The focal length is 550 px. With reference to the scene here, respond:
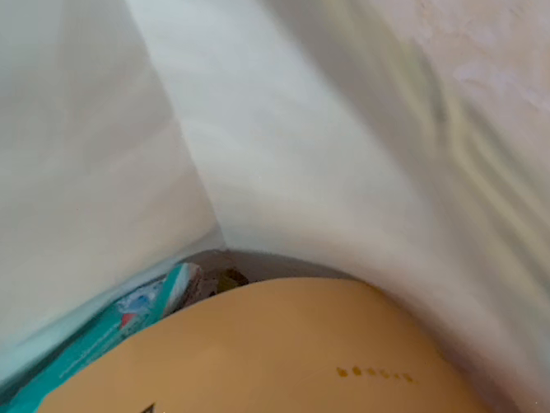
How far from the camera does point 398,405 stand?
10.5 cm

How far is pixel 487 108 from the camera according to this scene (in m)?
0.293

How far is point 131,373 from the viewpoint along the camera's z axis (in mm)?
118

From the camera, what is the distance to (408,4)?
29.7 cm
